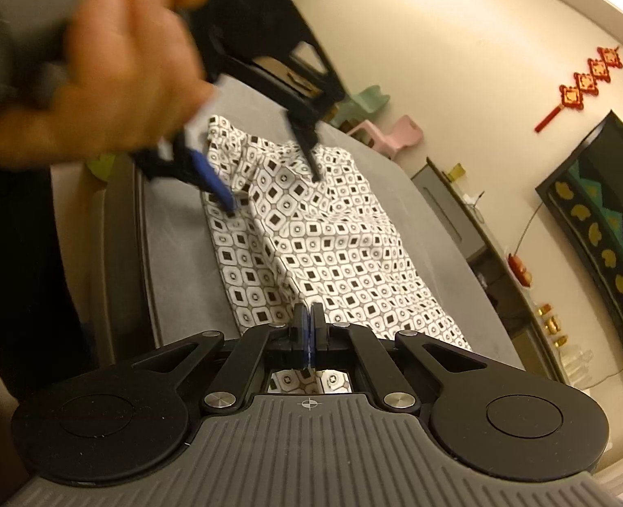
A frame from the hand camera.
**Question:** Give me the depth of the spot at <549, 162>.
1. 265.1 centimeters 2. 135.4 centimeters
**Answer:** 2. 135.4 centimeters

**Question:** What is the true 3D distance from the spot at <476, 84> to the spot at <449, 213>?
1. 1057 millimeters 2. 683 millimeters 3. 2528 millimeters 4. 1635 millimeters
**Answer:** 1. 1057 millimeters

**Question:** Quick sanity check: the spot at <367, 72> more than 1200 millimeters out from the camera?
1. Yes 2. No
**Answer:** 1. Yes

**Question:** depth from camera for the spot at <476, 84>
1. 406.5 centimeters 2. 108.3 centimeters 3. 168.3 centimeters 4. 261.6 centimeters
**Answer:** 3. 168.3 centimeters

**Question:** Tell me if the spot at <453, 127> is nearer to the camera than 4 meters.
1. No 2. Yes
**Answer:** 2. Yes

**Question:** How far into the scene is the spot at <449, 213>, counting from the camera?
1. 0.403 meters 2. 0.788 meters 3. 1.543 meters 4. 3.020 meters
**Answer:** 3. 1.543 meters

